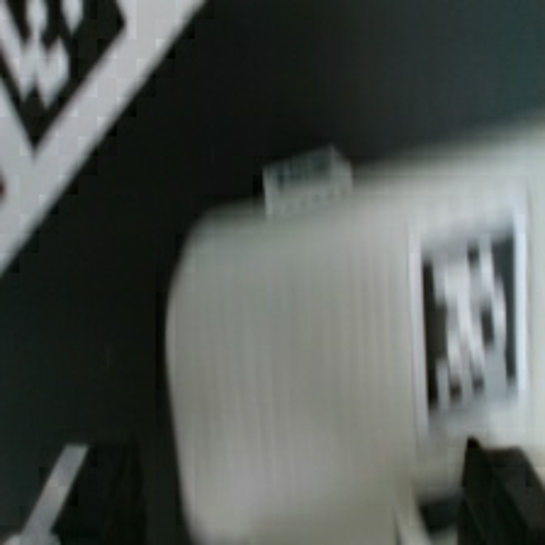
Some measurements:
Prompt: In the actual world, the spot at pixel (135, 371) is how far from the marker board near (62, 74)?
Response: 7.4 cm

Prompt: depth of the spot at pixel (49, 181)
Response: 15.5 cm

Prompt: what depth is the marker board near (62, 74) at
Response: 14.9 cm

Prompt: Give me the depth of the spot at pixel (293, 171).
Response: 16.3 cm

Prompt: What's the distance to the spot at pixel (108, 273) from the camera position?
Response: 16.2 cm

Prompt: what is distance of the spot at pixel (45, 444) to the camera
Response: 17.0 cm

